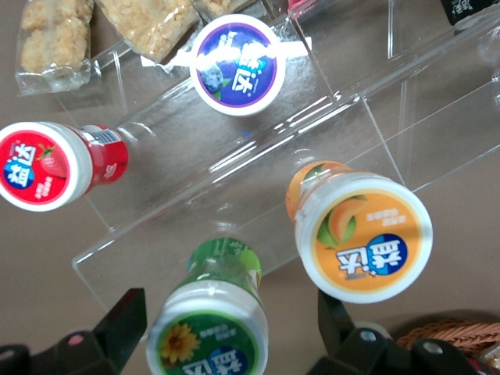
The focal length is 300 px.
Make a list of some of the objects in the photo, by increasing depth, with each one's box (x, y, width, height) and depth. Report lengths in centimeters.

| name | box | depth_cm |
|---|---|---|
| clear acrylic stand | [58, 0, 442, 320] | 19.8 |
| clear acrylic stand | [388, 0, 65, 59] | 31.8 |
| brown wicker basket | [397, 320, 103, 35] | 32.5 |

